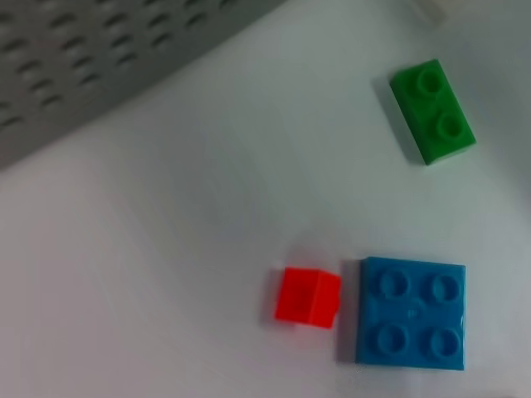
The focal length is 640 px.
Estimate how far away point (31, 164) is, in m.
0.186
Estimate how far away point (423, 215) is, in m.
0.206
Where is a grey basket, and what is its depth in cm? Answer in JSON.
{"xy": [103, 16], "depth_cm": 13.4}
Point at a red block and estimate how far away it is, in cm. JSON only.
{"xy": [308, 301], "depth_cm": 18.0}
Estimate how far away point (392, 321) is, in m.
0.187
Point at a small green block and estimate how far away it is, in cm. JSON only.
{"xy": [434, 115], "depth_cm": 20.4}
